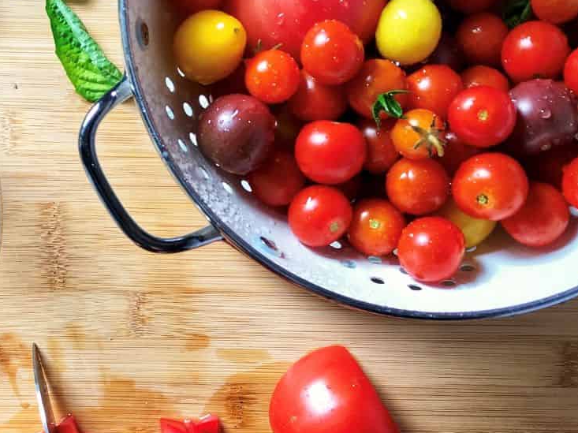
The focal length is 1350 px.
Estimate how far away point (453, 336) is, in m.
0.659
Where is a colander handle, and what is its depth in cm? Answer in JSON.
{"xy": [110, 193], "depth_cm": 57.7}
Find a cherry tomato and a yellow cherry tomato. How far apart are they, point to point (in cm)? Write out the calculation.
Cherry tomato: at (490, 186), depth ≈ 58.4 cm
Yellow cherry tomato: at (408, 28), depth ≈ 59.6 cm
Offset across the image ≈ 7.8 cm
Depth offset = 59.6 − 58.4 = 1.2 cm
Straight-line distance = √(offset across the image² + depth offset²) = √(7.8² + 1.2²) = 7.9 cm
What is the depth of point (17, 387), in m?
0.657
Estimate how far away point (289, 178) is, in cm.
61.4
